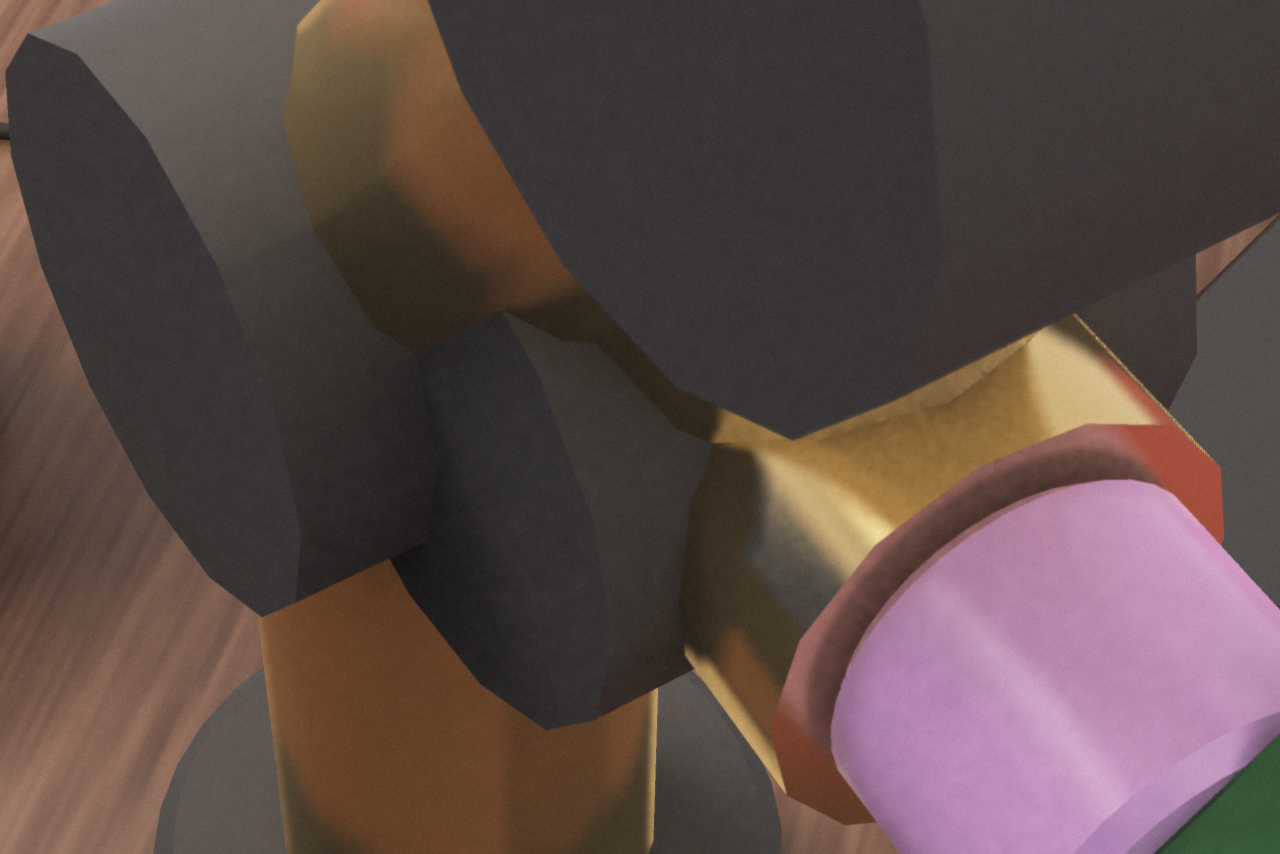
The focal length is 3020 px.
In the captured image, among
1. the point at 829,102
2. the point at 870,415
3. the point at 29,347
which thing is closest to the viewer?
the point at 829,102

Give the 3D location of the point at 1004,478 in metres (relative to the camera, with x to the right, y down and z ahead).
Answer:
(0.043, 0.006, 0.358)

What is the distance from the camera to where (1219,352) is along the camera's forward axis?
0.683 metres

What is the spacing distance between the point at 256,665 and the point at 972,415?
11.71 inches

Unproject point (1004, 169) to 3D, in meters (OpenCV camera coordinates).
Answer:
(0.027, -0.019, 0.226)

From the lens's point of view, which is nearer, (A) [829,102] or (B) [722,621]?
(A) [829,102]

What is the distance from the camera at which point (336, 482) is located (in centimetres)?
40.0

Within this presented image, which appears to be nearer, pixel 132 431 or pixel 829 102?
pixel 829 102

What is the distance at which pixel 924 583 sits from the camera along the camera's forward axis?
35.7 centimetres

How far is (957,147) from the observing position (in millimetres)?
223

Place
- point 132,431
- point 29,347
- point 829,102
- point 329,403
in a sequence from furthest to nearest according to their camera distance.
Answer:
1. point 29,347
2. point 132,431
3. point 329,403
4. point 829,102

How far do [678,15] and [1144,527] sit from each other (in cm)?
13.2

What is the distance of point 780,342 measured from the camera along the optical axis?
256 millimetres

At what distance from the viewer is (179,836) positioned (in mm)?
556

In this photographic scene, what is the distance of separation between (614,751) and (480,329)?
5.89 inches

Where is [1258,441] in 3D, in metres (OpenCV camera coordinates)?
(0.136, 0.003, 0.664)

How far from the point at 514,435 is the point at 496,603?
3.9 centimetres

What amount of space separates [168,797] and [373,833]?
7.3 centimetres

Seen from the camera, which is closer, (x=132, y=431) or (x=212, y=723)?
(x=132, y=431)

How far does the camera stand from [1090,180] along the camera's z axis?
23.2 cm

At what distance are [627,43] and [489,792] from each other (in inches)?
10.02

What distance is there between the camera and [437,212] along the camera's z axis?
0.355m

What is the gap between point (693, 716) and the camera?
576mm
